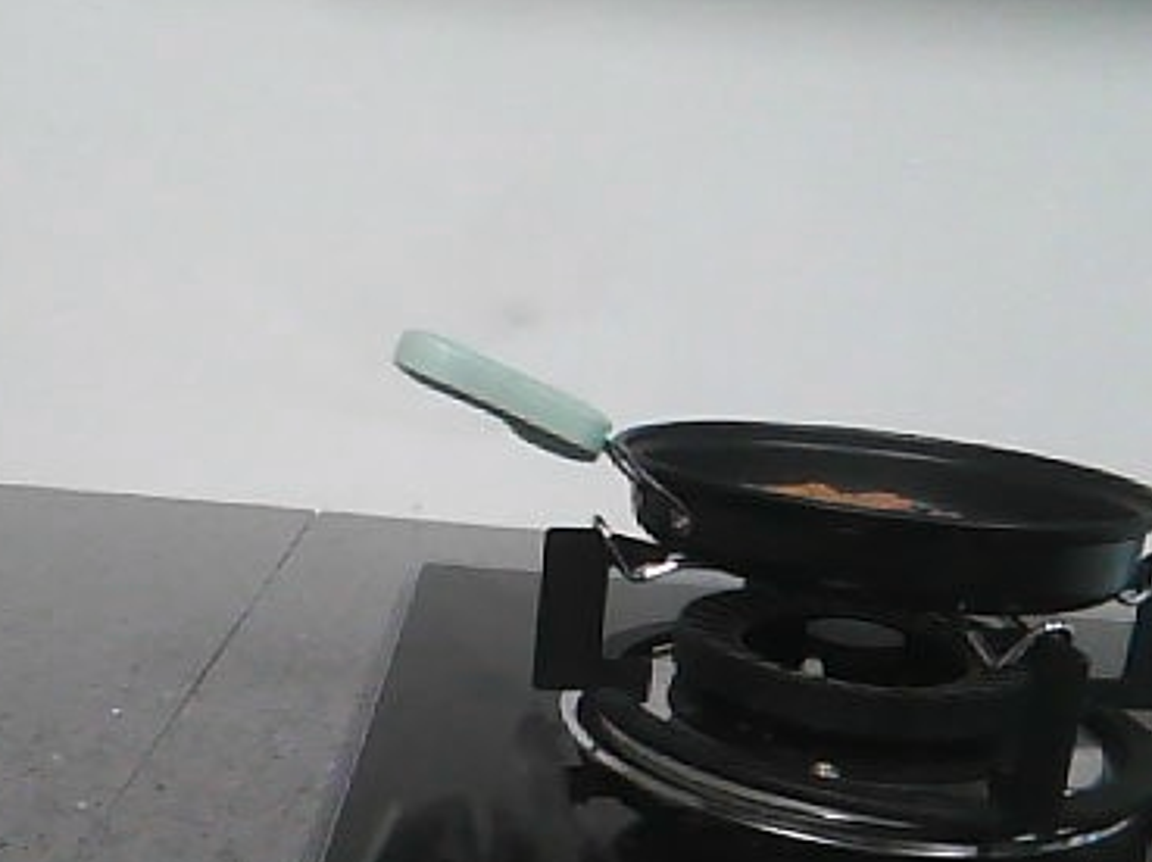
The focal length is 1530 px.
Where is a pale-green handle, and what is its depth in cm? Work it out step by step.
Position in the image: (494, 388)
Opposite edges: (397, 343), (606, 447)
Size in the image = √((606 − 397)² + (447 − 343)²) = 233 px
True size ≈ 6.3 cm
Distance from the camera = focal length × true size / size in the image = 1530 × 6.3 / 233 = 41.4 cm
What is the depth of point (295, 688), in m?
0.502
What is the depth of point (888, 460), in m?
0.534
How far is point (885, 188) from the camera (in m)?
0.696
